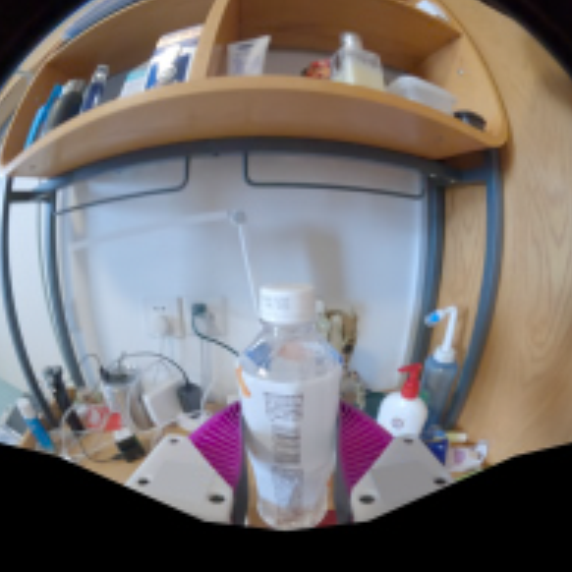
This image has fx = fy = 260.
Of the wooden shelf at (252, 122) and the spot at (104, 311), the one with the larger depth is the spot at (104, 311).
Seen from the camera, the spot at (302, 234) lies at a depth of 48 cm.
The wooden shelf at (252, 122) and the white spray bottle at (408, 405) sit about 42 cm from each other.
